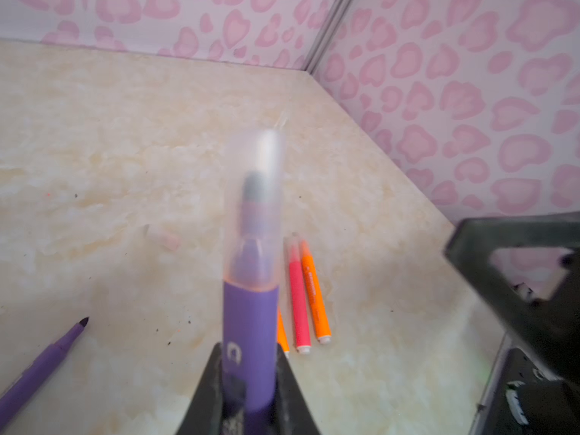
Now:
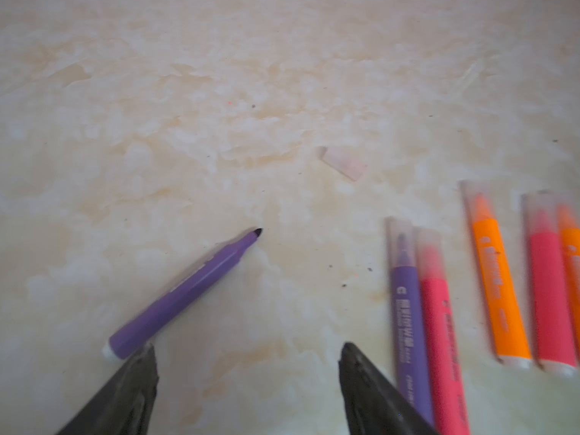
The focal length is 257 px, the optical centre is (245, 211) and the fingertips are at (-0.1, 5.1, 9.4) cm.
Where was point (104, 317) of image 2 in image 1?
out of view
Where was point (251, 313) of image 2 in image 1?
[82, 402]
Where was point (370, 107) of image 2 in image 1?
[184, 185]
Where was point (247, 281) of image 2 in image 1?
[77, 372]
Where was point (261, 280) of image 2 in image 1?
[92, 365]
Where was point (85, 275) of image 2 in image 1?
out of view
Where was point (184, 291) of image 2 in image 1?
out of view
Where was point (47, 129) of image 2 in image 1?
out of view
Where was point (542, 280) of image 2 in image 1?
[294, 294]
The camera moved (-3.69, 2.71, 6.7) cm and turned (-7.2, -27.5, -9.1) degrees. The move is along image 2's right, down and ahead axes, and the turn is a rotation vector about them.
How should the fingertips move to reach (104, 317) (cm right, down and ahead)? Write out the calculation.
Same point in image 1: out of view, so can't triangulate
Depth ≈ 16.9 cm
Right of the camera ≈ -9.3 cm
Down from the camera ≈ 6.6 cm
From the fingertips = (right, down, depth) − fingertips = (-9.3, 6.6, 16.9) − (-0.1, 5.1, 9.4) = (-9.2, 1.5, 7.5) cm
Would closing now pinch that exact spot? no
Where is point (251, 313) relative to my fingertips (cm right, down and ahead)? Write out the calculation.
Same point in image 1: (82, 402)
Lens distortion: small
Without the rotation = (82, 402) rotated by (7.2, 27.5, 9.1) degrees = (209, 317)
Disparity in x = 209 − 251 = -42 px
Pixels from centre = 209 − 245 = -36 px
Depth = (focal length × move right − pixels from centre × move ahead) ÷ disparity = (257 × (-3.69) − (-36) × 6.7) ÷ (-42) = (-948.33 − (-241.2)) ÷ (-42) = -707.13 ÷ (-42) = 16.8 cm
Right of the camera ≈ 0.4 cm
Down from the camera ≈ 6.2 cm
From the fingertips = (right, down, depth) − fingertips = (0.4, 6.2, 16.8) − (-0.1, 5.1, 9.4) = (0.5, 1.1, 7.4) cm
Would closing now pinch that exact spot? no
